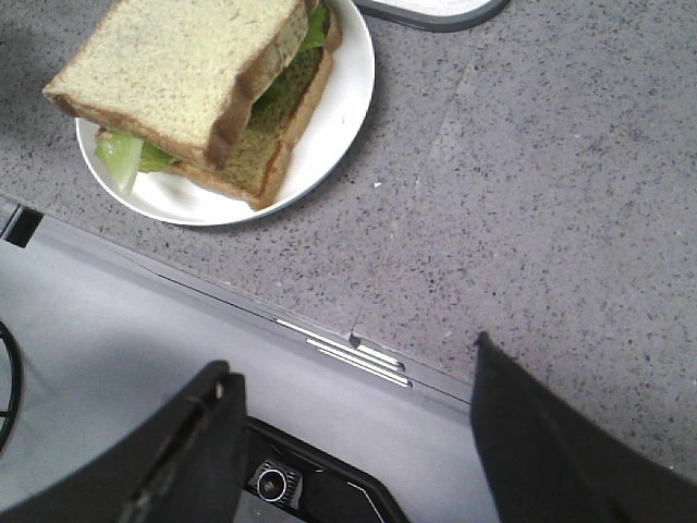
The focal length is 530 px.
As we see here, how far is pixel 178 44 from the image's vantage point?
0.908 ft

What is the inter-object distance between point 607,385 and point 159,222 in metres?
0.257

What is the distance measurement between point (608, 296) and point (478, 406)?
191mm

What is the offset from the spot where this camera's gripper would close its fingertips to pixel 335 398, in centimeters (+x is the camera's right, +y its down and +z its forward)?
(-2.1, 27.1, 97.4)

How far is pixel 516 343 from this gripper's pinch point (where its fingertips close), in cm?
17.5

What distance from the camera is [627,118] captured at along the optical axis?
0.299 m

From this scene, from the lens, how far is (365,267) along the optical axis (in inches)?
11.55

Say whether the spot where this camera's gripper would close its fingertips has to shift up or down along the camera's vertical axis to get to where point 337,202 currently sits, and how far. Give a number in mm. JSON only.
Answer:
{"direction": "up", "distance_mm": 59}

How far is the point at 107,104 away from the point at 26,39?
0.562 feet

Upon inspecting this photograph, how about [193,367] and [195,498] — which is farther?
[193,367]

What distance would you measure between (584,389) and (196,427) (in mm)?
223

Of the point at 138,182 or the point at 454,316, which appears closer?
the point at 454,316

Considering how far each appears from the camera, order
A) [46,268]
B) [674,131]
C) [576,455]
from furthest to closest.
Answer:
[46,268], [674,131], [576,455]

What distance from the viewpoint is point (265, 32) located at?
266 millimetres

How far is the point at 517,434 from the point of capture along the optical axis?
0.290 ft

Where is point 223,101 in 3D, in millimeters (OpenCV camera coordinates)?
(-57, -70, 255)

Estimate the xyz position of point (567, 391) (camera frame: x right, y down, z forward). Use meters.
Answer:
(0.107, 0.068, 0.259)

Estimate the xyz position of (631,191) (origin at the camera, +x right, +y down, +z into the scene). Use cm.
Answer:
(15.1, -3.1, 28.6)

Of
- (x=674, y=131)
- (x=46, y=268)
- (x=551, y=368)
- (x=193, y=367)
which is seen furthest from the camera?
(x=46, y=268)

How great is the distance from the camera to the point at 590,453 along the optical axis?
0.074 metres

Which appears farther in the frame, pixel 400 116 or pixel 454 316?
pixel 400 116

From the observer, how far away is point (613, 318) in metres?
0.266

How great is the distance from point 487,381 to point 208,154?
18.8 cm

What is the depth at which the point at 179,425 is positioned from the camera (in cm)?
8.6

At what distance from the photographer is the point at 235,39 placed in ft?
0.880

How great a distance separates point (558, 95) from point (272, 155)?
0.167m

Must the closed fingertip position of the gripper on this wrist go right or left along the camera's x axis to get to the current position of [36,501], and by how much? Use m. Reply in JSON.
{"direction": "left", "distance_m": 0.041}
